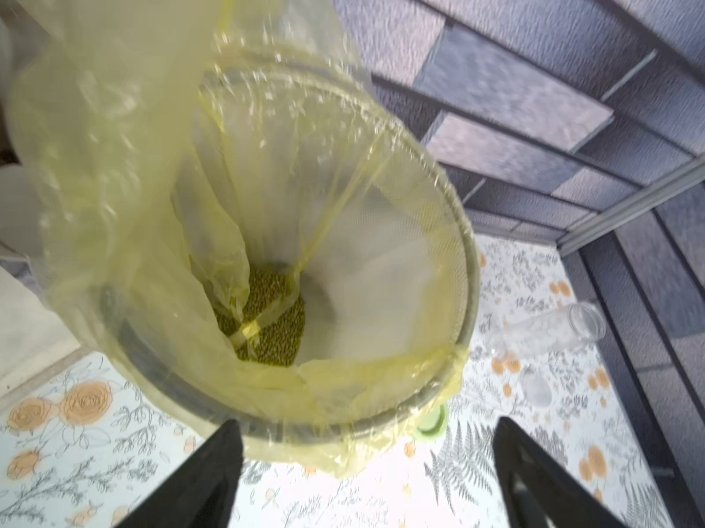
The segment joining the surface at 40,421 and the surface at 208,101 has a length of 32.6 centimetres.
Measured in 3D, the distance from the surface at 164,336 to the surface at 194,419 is 3.4 centimetres.
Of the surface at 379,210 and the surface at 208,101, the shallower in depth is the surface at 208,101.
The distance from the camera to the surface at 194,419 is 11.8 centimetres.
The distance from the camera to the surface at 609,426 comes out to 56.6 centimetres.
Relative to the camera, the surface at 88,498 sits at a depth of 28.3 centimetres.
